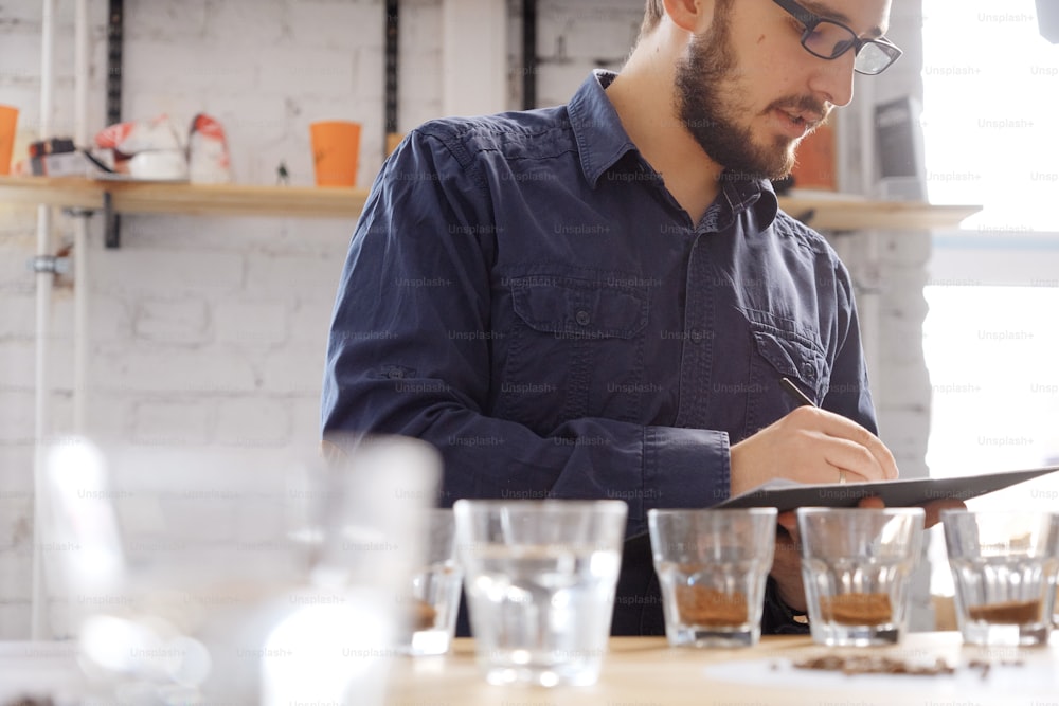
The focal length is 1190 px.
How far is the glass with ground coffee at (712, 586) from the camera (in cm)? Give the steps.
Opposite edges: (711, 509), (711, 647)
True size ≈ 9.3 cm
Size in pixels = 647 − 509 = 138 px
Distance from the camera = focal length × true size ÷ size in pixels = 1190 × 9.3 ÷ 138 = 80.2 cm
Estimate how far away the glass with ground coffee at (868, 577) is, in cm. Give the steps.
Opposite edges: (860, 508), (860, 647)
True size ≈ 9.5 cm
Size in pixels = 647 − 508 = 139 px
Distance from the camera = focal length × true size ÷ size in pixels = 1190 × 9.5 ÷ 139 = 81.3 cm
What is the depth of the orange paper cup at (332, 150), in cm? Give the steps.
Opposite edges: (335, 119), (335, 188)
True size ≈ 15.8 cm
Size in pixels = 188 − 119 = 69 px
Distance from the camera = focal length × true size ÷ size in pixels = 1190 × 15.8 ÷ 69 = 272.5 cm
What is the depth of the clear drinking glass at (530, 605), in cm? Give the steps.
Opposite edges: (542, 500), (542, 686)
True size ≈ 9.9 cm
Size in pixels = 686 − 500 = 186 px
Distance from the camera = focal length × true size ÷ size in pixels = 1190 × 9.9 ÷ 186 = 63.3 cm
